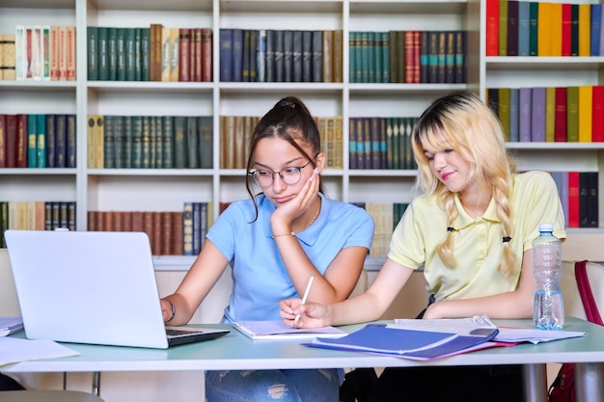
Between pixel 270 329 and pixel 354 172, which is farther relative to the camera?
pixel 354 172

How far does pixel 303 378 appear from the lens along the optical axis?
5.07ft

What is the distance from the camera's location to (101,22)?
3.69 meters

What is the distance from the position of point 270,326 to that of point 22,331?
472mm

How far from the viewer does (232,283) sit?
2088 millimetres

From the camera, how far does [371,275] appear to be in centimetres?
254

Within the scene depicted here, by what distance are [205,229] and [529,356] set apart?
2437mm

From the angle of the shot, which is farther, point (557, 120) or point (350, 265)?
point (557, 120)

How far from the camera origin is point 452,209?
1842 millimetres

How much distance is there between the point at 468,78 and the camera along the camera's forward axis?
11.5ft

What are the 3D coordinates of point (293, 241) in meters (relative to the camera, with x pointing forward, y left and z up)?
(1.75, 0.02, -0.09)

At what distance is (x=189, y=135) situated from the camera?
11.5ft

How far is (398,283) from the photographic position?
1797mm

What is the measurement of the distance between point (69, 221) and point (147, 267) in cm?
243

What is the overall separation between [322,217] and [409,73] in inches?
69.3

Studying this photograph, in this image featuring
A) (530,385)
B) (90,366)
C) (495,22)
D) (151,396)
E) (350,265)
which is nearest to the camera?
(90,366)

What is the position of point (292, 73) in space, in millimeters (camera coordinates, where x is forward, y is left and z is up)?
(3479, 41, 575)

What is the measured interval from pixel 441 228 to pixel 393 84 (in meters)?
1.74

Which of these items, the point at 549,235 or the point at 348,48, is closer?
the point at 549,235

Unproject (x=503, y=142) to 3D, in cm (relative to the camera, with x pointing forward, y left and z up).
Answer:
(183, -48, 14)

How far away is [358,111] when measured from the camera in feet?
12.3

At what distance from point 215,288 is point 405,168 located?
1.62 meters

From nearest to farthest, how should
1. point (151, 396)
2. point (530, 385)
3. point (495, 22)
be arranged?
1. point (530, 385)
2. point (151, 396)
3. point (495, 22)
